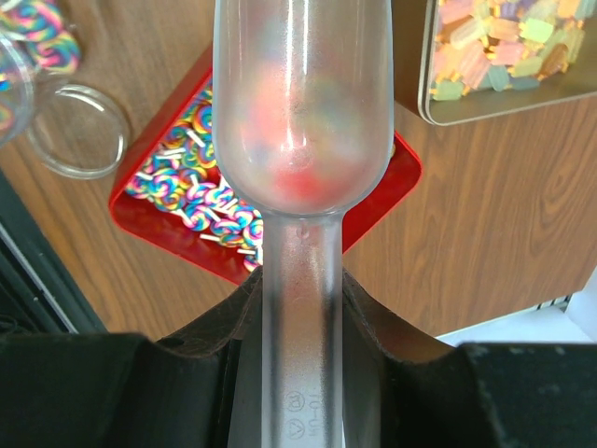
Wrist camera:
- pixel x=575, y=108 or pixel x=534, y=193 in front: pixel x=575, y=108
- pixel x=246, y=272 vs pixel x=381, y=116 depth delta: 9.6 in
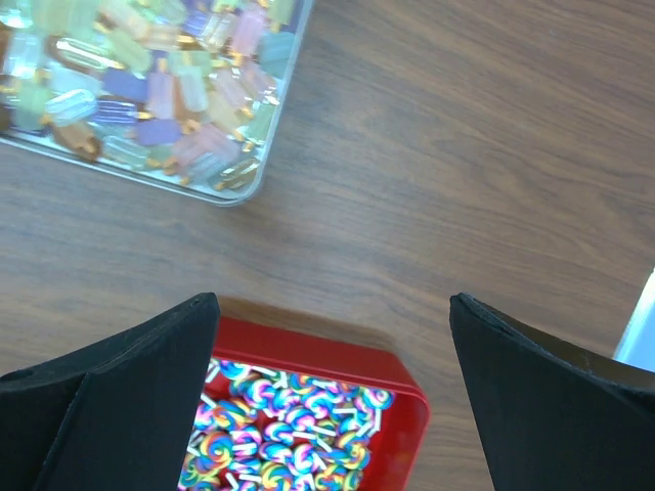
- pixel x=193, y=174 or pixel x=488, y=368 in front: pixel x=488, y=368
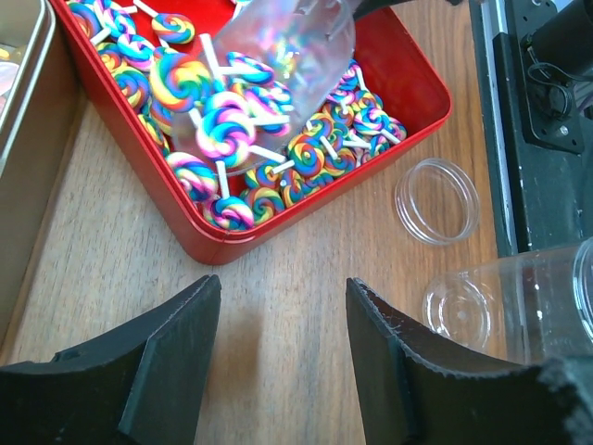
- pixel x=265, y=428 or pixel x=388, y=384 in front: pixel x=388, y=384
